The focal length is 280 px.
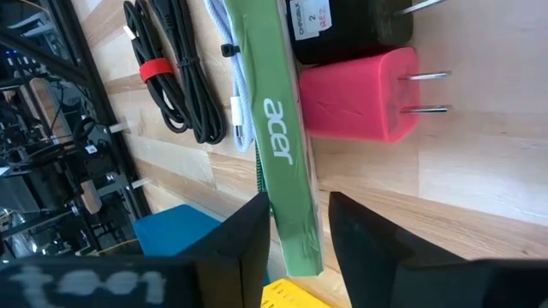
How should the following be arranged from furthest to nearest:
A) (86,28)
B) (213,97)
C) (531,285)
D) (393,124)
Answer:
(86,28)
(213,97)
(393,124)
(531,285)

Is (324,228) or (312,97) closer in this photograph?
(312,97)

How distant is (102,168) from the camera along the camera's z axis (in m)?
0.481

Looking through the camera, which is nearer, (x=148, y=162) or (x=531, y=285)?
(x=531, y=285)

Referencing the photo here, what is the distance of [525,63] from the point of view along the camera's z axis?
9.3 centimetres

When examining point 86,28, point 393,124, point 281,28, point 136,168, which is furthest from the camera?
point 136,168

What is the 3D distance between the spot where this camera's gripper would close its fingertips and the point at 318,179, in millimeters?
76

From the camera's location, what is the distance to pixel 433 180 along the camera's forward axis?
13.0cm

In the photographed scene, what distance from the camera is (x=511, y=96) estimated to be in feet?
0.322

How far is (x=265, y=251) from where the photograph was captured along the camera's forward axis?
0.092 metres

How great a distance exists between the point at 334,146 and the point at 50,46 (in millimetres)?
523

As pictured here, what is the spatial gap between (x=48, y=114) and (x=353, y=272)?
191.8 centimetres

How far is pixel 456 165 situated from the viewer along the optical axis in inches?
4.72

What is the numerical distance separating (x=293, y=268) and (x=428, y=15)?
11.1cm

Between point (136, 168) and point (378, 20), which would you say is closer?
point (378, 20)

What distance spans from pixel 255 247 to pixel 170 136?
0.295 meters

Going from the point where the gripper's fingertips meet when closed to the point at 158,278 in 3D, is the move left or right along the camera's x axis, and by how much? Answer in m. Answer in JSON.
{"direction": "left", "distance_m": 0.025}

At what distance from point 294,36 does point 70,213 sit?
15.710 feet

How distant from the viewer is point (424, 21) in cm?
10.9

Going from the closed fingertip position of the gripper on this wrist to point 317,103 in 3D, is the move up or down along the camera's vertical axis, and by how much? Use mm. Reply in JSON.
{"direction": "up", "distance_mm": 42}

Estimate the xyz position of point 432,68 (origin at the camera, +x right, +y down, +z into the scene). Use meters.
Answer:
(0.064, -0.036, 0.113)

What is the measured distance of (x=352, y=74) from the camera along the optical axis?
4.06 inches

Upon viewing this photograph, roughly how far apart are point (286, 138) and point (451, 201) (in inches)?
3.54

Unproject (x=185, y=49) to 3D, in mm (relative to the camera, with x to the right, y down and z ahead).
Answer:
(-71, -84, 215)

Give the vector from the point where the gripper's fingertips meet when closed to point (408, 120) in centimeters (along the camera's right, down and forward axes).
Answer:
(4.4, -3.4, 0.4)

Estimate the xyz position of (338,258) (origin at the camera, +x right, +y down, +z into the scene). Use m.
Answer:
(0.021, 0.034, 0.093)

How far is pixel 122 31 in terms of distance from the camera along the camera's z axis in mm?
328
